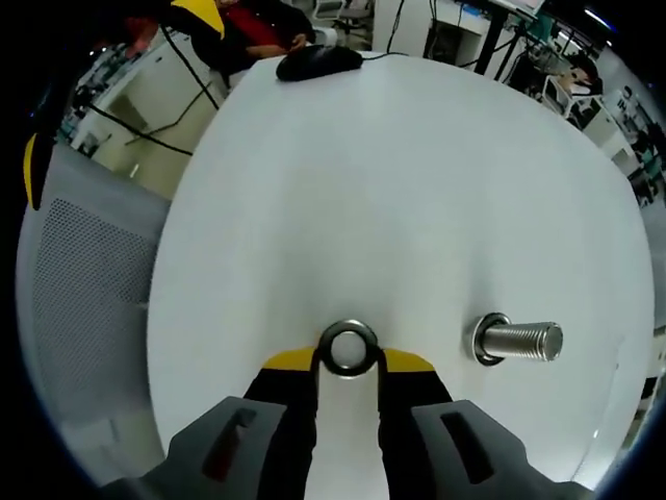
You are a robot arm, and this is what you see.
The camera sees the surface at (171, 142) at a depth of 126.0 centimetres.
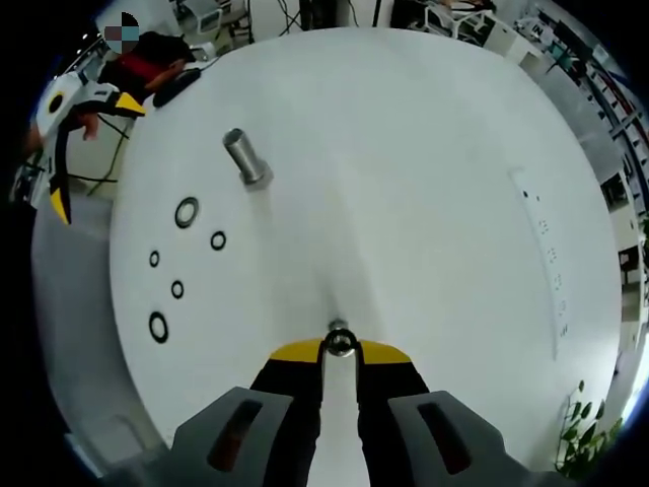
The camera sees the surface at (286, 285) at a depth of 17.5 centimetres.
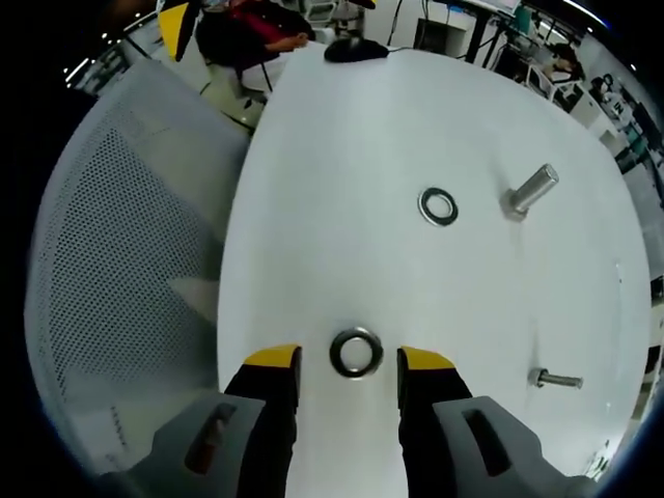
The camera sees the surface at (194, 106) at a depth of 13.6 centimetres.
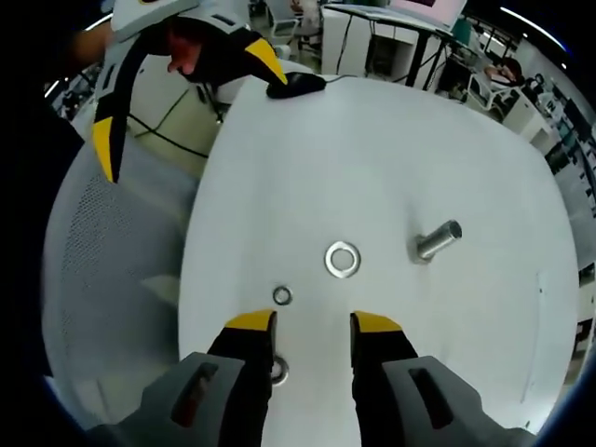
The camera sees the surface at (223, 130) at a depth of 26.4 centimetres.
